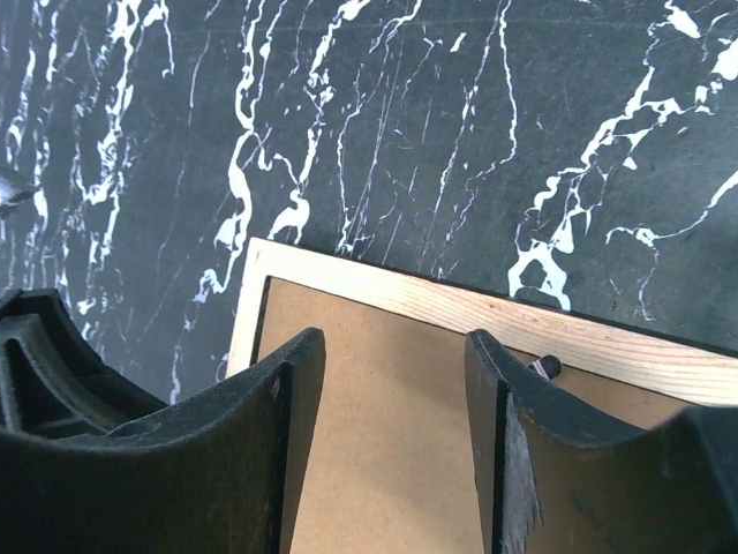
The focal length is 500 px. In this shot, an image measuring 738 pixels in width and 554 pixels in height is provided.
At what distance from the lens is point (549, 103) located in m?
0.179

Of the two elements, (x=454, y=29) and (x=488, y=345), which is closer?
(x=488, y=345)

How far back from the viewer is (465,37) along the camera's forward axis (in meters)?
0.200

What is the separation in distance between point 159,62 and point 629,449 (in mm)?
353

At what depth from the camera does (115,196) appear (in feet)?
1.131

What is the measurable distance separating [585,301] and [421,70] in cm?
11.8

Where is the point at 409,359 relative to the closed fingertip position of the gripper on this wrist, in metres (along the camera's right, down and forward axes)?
(0.009, 0.013, 0.042)

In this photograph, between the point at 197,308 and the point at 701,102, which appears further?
the point at 197,308

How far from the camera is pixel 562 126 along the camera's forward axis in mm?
176

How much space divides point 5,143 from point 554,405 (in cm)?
51.1

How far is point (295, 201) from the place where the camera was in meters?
0.250

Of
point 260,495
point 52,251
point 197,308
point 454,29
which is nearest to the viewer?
point 260,495

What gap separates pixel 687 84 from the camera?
6.00 inches

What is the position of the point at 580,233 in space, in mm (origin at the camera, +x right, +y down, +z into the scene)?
(75, -15, 170)

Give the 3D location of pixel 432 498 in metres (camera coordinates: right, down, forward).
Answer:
(0.024, 0.083, 0.184)

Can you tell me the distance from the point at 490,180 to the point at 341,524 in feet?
0.505

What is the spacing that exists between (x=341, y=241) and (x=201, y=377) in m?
0.120

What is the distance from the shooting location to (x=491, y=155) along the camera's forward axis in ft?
0.627

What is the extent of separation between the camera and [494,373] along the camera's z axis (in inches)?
3.97

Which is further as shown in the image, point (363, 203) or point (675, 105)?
point (363, 203)

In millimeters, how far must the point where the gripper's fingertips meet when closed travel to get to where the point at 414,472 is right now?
69

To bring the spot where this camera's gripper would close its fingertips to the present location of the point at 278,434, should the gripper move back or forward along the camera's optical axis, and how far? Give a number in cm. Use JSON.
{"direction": "back", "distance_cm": 4.9}

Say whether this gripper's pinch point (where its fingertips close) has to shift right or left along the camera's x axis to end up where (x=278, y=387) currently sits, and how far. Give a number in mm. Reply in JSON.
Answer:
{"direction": "left", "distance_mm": 25}

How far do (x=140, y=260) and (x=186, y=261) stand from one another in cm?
4.6

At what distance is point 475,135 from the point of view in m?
0.196

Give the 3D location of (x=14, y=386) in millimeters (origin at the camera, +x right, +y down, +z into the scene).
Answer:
(-122, 38, 183)

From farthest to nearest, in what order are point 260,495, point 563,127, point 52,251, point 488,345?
point 52,251 > point 563,127 > point 488,345 > point 260,495
